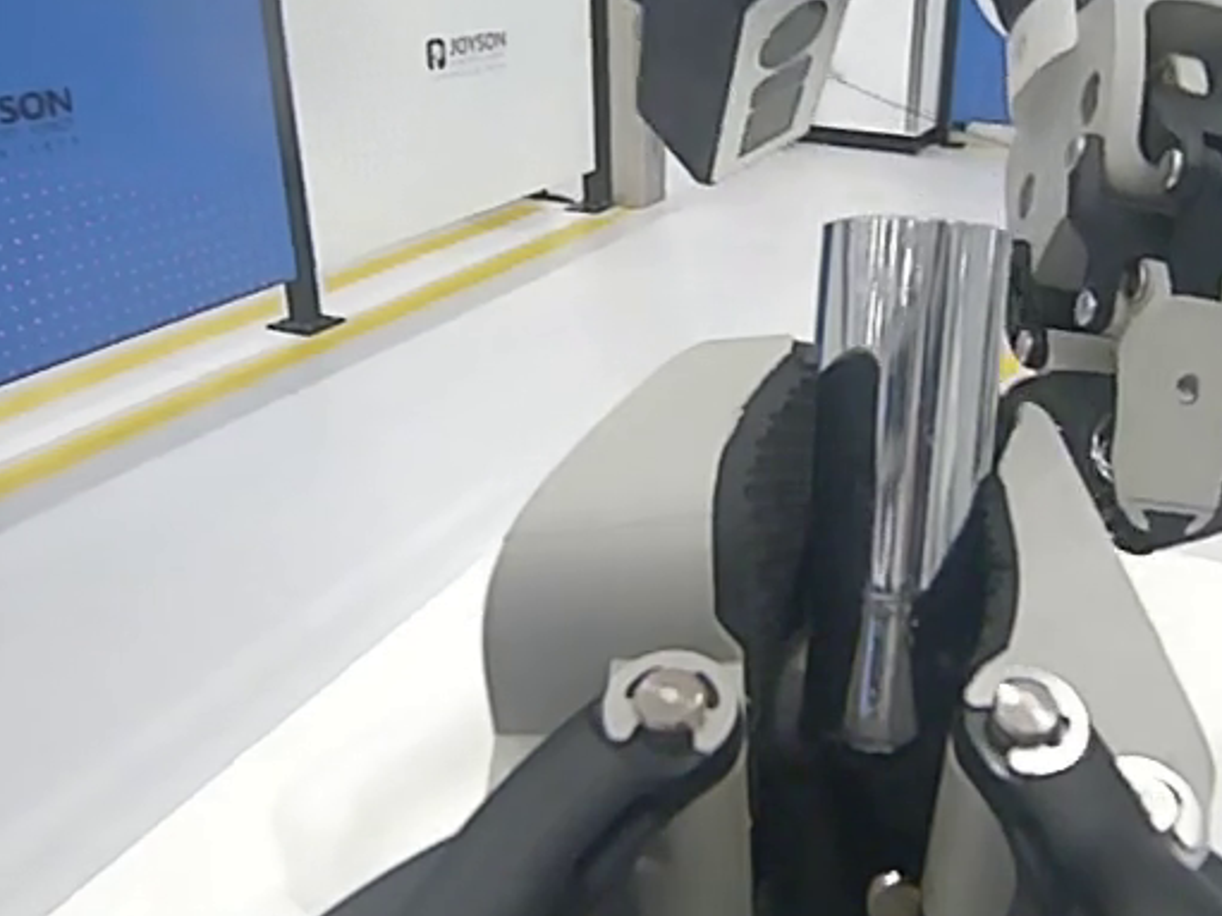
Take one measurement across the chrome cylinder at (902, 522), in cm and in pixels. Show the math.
Physical size ≈ 4.8 cm
Endpoints: (894, 750), (913, 217)
Size in the image = √((913 − 894)² + (750 − 217)²) = 533 px
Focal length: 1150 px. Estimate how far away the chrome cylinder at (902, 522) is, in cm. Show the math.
Distance = focal length × physical size / size in the image = 1150 × 4.8 / 533 = 10.4 cm
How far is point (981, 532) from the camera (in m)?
0.107
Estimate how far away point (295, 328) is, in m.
2.873
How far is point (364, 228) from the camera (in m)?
3.104
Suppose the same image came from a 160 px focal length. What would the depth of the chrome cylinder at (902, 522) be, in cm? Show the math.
Distance = focal length × physical size / size in the image = 160 × 4.8 / 533 = 1.4 cm
